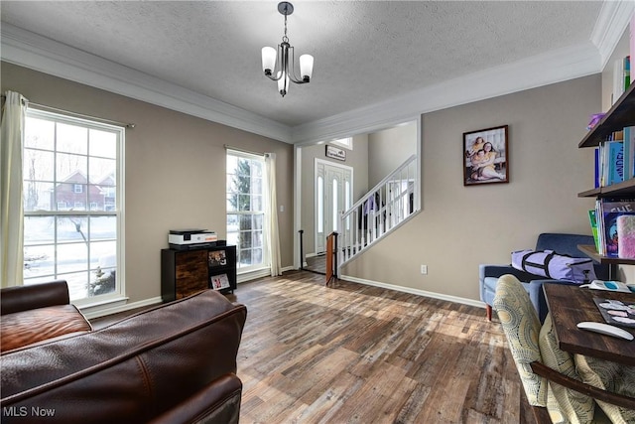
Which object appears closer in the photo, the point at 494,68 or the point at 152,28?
the point at 152,28

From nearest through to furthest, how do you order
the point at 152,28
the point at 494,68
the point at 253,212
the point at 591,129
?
the point at 591,129
the point at 152,28
the point at 494,68
the point at 253,212

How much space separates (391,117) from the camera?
3.98 meters

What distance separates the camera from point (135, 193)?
324 cm

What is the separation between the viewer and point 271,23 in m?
2.32

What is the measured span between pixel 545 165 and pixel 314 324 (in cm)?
296

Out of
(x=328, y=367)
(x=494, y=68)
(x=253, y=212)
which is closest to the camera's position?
(x=328, y=367)

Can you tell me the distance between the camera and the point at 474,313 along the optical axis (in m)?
3.06

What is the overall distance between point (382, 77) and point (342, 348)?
299 centimetres

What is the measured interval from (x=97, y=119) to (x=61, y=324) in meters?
2.32

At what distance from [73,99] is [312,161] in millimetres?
4205

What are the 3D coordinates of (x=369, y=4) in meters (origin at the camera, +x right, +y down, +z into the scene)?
(0.41, -1.61, 2.12)

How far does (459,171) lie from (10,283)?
471cm

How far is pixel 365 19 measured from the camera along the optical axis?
2.29 meters

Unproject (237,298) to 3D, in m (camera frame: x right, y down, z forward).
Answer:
(-1.07, 1.16, 3.66)

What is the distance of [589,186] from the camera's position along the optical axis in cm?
270

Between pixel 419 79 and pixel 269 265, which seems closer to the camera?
pixel 419 79

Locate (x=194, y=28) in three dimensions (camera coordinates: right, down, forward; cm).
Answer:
(-107, -161, 239)

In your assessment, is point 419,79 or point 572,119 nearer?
point 572,119

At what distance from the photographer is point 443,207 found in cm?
356

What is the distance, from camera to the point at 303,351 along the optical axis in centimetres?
226

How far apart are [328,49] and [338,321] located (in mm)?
2769

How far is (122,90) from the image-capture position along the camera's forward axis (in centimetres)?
313
